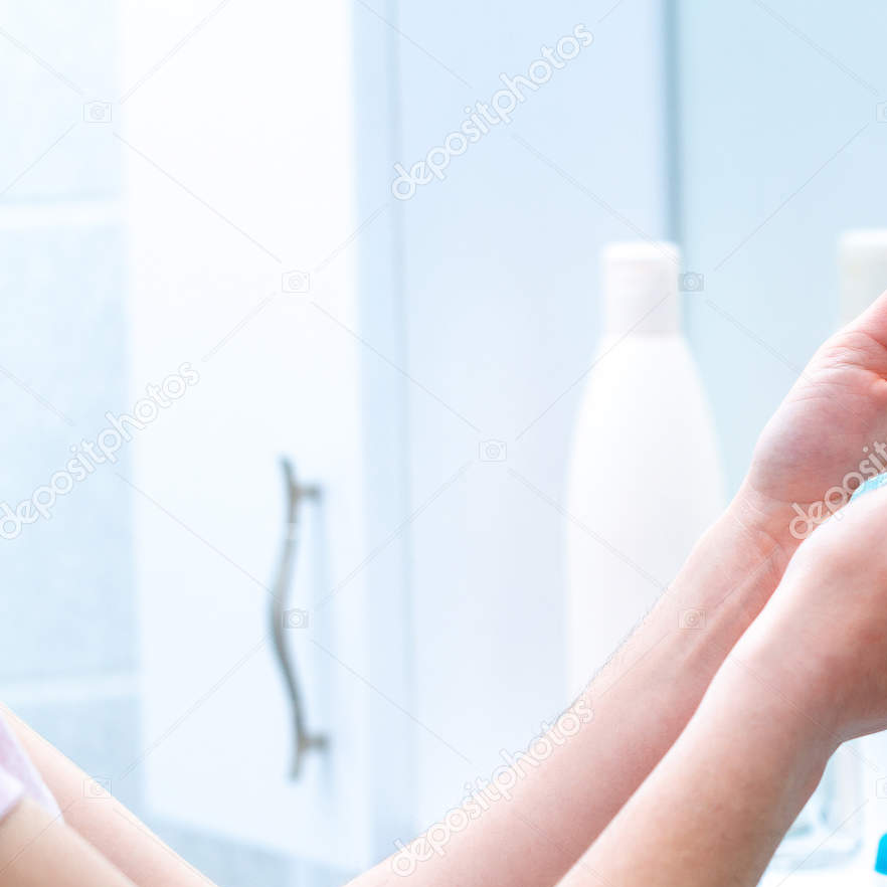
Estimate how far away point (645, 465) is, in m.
1.770
